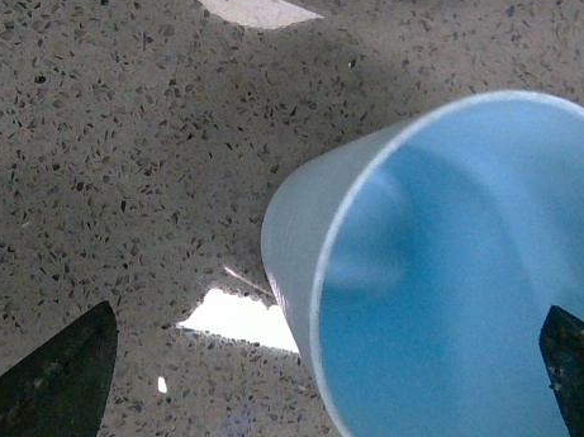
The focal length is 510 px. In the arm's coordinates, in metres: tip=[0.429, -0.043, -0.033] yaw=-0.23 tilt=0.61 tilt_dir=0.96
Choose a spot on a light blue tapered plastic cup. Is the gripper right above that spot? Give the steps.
Light blue tapered plastic cup: pixel (425, 243)
Spot straight below the gripper: (253, 294)
Error right in the image ≈ 0.054 m
Error up in the image ≈ 0.018 m
Image right, in the arm's axes = (cos(yaw), sin(yaw)) = (cos(-0.23), sin(-0.23)) = (0.974, -0.228)
Image up, in the arm's axes = (-sin(yaw), cos(yaw)) = (0.228, 0.974)
Move = error right × image right + error up × image up = 0.054 × (0.974, -0.228) + 0.018 × (0.228, 0.974) = (0.057, 0.005) m
New position = tip + move = (0.429, -0.043) + (0.057, 0.005) = (0.486, -0.038) m
Length of the move = √(0.057² + 0.005²) = 0.057 m
Lined up (within 0.02 m)? 0.057 ≥ 0.02, so no
